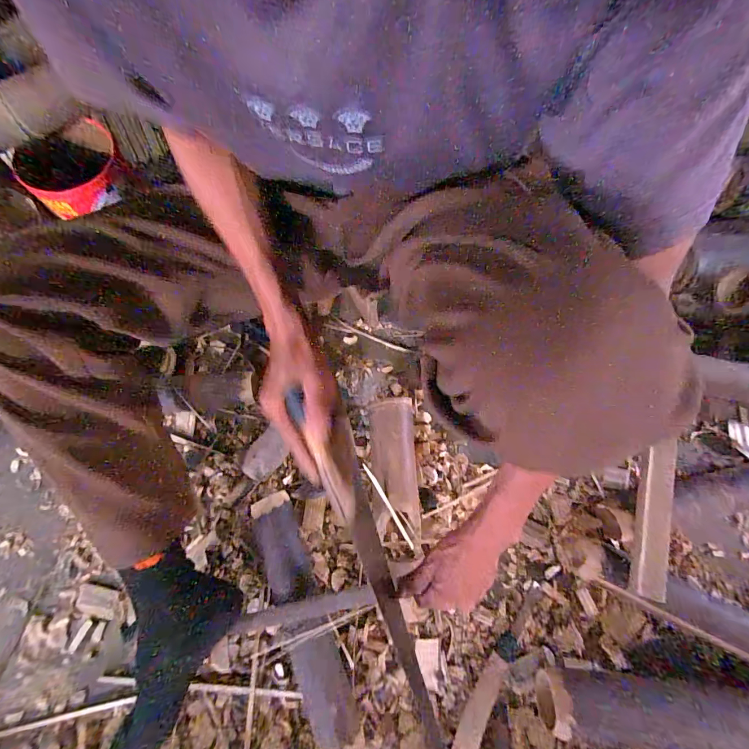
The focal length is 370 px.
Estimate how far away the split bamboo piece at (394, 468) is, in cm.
56.5
